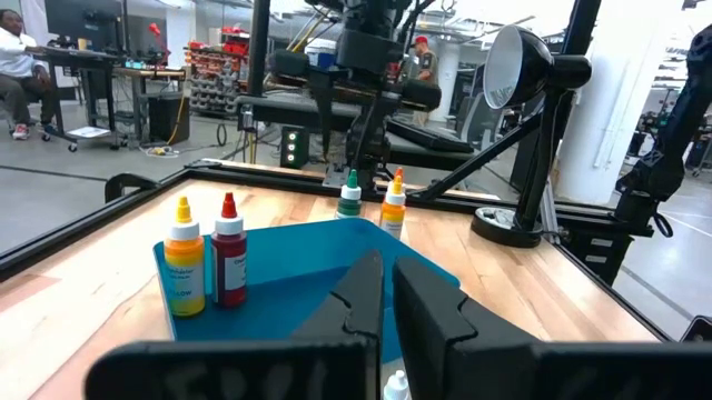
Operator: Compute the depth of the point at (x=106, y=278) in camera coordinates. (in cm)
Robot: 43.0 cm
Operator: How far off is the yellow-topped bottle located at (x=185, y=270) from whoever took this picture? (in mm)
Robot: 348 mm
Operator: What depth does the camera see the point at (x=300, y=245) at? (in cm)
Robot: 44.8 cm
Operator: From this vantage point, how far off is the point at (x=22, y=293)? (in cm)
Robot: 38.8 cm
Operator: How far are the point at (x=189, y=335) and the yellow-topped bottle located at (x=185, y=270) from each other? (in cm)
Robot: 6.2 cm
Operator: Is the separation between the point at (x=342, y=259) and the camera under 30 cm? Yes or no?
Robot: no
